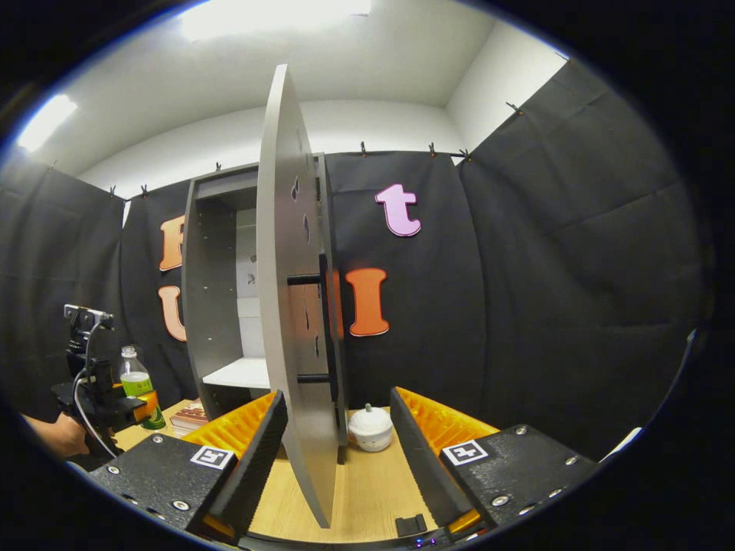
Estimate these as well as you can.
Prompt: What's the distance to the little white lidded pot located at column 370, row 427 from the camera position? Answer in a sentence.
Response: It's about 60.5 centimeters away.

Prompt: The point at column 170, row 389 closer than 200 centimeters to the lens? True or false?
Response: true

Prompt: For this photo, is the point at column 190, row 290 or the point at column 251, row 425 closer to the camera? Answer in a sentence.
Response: The point at column 251, row 425 is nearer the lens.

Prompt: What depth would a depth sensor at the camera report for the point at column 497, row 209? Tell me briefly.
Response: Approximately 101.8 centimeters.

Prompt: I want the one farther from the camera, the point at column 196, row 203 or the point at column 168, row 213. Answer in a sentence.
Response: The point at column 168, row 213 is the farther one.

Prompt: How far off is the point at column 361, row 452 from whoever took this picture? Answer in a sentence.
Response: It's roughly 61.5 centimeters from the lens.

